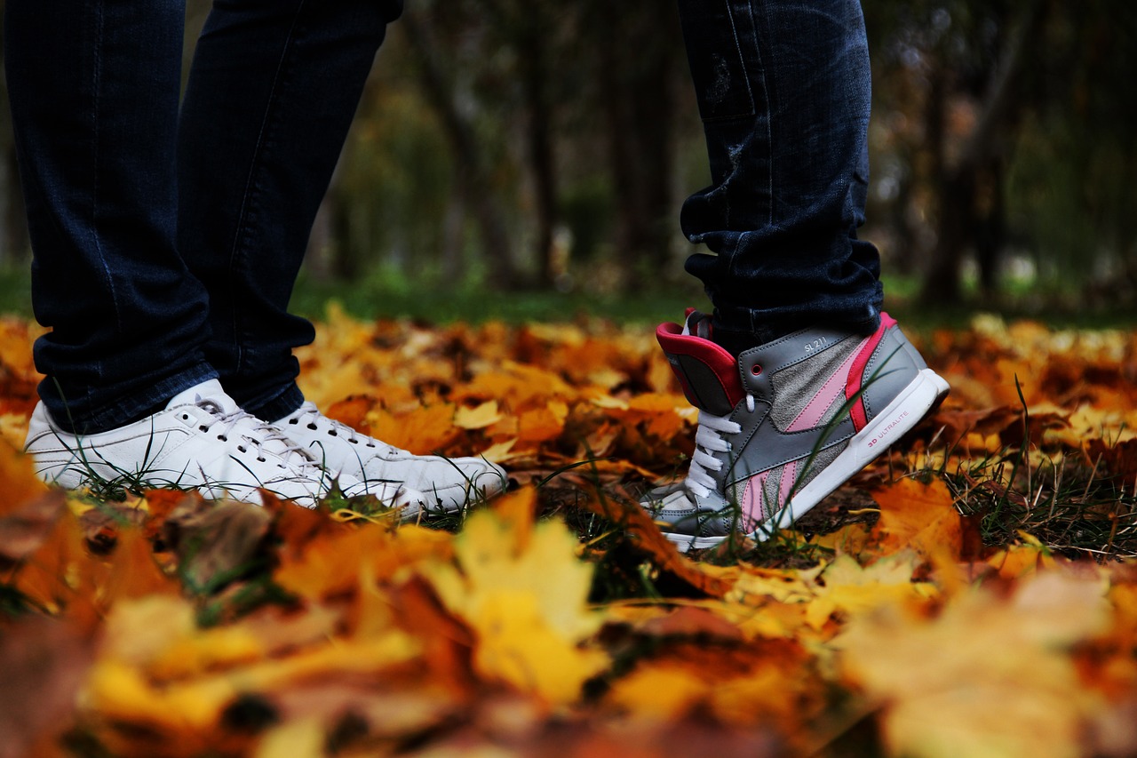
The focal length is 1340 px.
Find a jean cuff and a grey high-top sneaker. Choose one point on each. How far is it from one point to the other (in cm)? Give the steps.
Jean cuff: at (126, 404), depth ≈ 97.7 cm
Grey high-top sneaker: at (784, 422), depth ≈ 95.1 cm
Gap in the image plane ≈ 47.6 cm
Depth gap = 97.7 - 95.1 = 2.6 cm
Distance = √(gap in the image plane² + depth gap²) = √(47.6² + 2.6²) = 47.7 cm
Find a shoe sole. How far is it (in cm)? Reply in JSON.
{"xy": [848, 458], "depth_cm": 95.8}
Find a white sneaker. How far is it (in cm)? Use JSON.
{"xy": [191, 454], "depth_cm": 96.6}
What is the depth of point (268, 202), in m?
1.099
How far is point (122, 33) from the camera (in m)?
0.923
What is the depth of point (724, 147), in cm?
94.2
